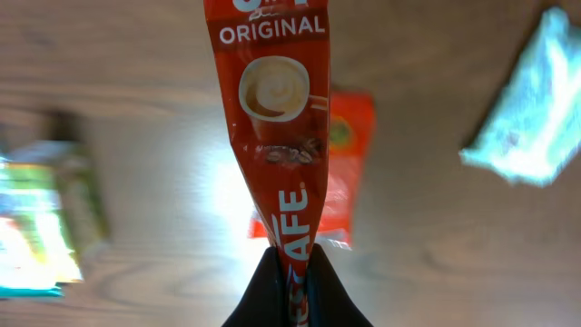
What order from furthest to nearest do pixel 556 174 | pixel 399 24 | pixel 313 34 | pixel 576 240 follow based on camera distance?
pixel 576 240
pixel 556 174
pixel 399 24
pixel 313 34

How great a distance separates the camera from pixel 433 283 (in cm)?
35.5

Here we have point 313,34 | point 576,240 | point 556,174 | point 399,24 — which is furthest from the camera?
point 576,240

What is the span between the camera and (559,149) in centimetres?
26.3

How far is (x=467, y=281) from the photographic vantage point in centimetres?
35.2

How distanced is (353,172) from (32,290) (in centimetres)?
41.3

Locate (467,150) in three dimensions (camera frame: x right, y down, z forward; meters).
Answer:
(0.173, -0.011, 0.282)

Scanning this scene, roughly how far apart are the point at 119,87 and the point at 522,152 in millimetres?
371

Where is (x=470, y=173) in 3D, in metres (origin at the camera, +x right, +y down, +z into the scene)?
(0.184, 0.012, 0.294)

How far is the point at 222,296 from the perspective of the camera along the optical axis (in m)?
0.37

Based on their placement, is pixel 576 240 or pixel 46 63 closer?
pixel 46 63

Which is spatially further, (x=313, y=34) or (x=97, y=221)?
(x=97, y=221)

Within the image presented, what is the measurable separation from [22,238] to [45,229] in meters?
0.03

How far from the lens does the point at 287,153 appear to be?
0.08m

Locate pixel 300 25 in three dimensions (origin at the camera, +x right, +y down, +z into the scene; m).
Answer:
(0.003, -0.033, 0.072)

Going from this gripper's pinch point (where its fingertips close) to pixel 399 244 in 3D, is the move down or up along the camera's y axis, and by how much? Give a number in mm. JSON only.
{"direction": "down", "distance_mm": 58}

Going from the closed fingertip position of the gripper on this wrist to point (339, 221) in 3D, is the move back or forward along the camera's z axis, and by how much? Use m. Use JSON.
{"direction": "forward", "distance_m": 0.194}

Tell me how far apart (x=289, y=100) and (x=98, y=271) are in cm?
39.8

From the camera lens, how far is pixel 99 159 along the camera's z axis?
0.30 meters

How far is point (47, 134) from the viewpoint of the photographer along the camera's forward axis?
286 mm

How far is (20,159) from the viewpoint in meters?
0.24

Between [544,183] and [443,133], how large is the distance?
0.12m

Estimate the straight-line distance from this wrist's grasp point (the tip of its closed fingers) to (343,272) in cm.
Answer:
28.1

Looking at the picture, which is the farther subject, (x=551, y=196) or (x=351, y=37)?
(x=551, y=196)

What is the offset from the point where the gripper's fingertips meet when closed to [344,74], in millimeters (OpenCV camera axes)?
(50, -112, 162)

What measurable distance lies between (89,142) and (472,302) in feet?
1.57

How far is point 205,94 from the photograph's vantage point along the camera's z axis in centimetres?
26.7
